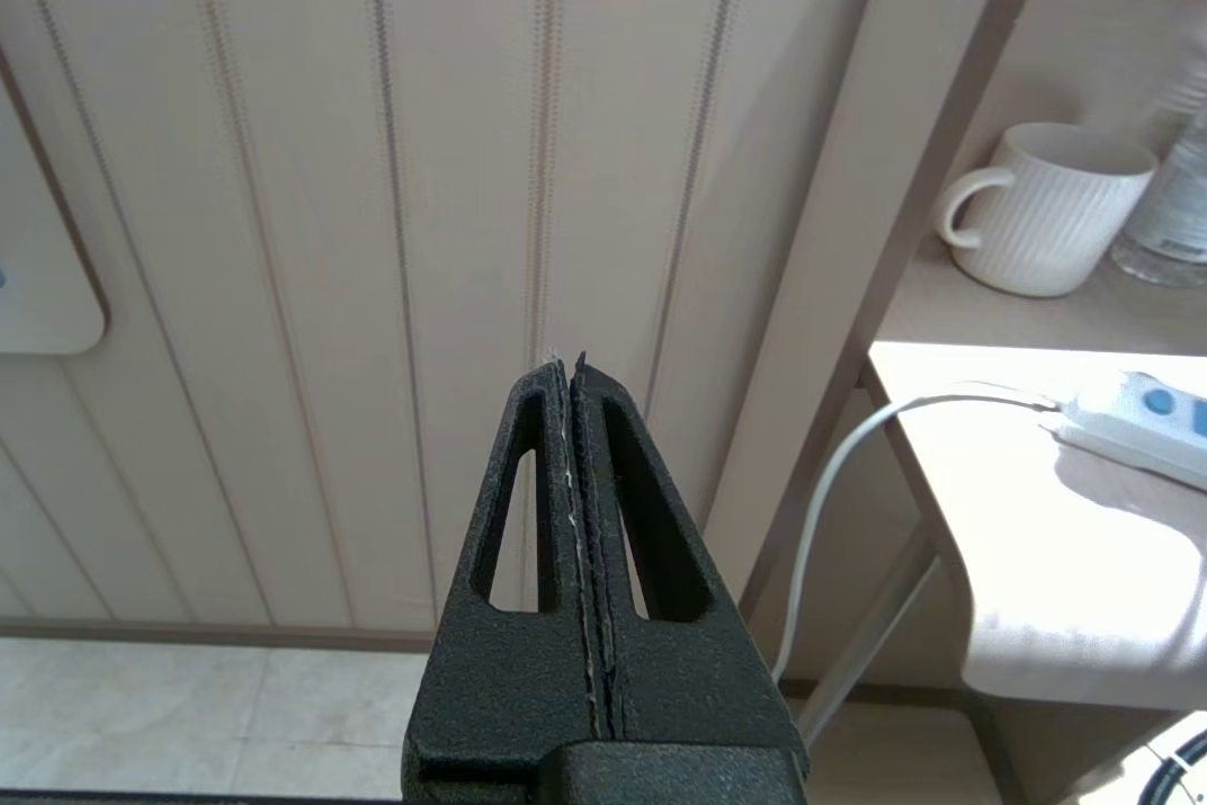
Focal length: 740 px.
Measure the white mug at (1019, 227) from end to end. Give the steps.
Actual span ~ 13.5 cm
Opposite edges: (984, 282), (1085, 129)
Span in the image = sqrt((1085 - 984)**2 + (282 - 129)**2) = 183 px
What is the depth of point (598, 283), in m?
0.59
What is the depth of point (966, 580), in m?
0.36
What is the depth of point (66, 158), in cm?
53.1
